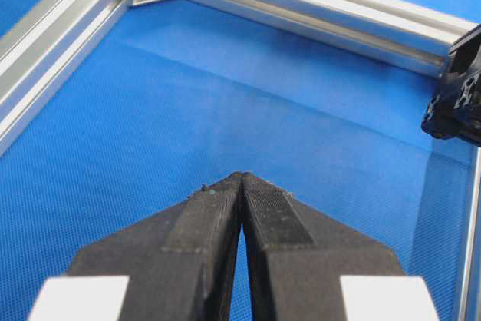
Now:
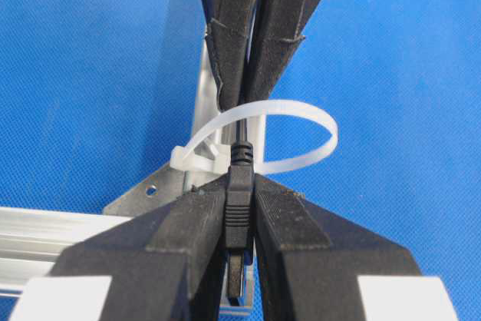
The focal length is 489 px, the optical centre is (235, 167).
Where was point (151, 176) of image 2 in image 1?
out of view
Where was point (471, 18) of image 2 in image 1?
out of view
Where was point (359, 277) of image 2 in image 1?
on the gripper
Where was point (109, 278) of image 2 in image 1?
on the gripper
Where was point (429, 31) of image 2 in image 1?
out of view
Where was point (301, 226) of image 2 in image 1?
on the gripper
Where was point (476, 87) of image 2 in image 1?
out of view
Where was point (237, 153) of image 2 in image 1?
out of view
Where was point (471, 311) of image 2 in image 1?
out of view
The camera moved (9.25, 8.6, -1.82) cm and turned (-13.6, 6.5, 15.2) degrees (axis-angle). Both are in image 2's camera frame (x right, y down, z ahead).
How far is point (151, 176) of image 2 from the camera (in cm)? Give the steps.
Same point in image 1: out of view, so can't triangulate
Depth by eye ≈ 19.1 cm
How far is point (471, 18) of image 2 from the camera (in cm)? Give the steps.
Same point in image 1: out of view, so can't triangulate
Depth by eye ≈ 26.1 cm
